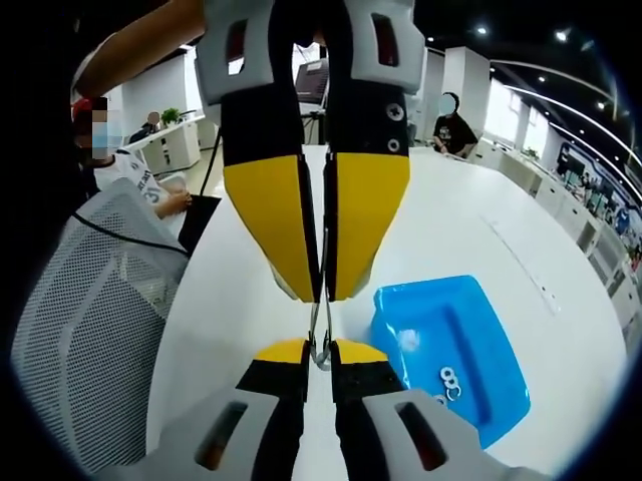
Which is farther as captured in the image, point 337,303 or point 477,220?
point 477,220

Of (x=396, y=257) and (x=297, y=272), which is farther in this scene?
(x=396, y=257)

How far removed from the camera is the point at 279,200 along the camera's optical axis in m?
0.054

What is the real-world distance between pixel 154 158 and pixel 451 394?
13.816 ft

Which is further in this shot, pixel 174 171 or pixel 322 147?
pixel 174 171

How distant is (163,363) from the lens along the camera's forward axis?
147mm

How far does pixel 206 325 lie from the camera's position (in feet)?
0.629

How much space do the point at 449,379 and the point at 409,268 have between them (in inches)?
6.18

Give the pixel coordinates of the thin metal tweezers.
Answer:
[328,319]

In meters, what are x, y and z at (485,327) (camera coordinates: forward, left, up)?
(0.155, -0.162, -0.083)

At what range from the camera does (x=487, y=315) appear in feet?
0.511

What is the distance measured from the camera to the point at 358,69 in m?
0.044

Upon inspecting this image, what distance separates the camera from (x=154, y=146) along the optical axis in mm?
2445

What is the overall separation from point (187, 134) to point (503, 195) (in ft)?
12.125

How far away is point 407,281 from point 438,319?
0.065 meters

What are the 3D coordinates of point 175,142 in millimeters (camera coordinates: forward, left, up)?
(2460, 2335, 1612)

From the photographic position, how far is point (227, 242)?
297 mm

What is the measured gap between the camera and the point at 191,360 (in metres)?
0.158
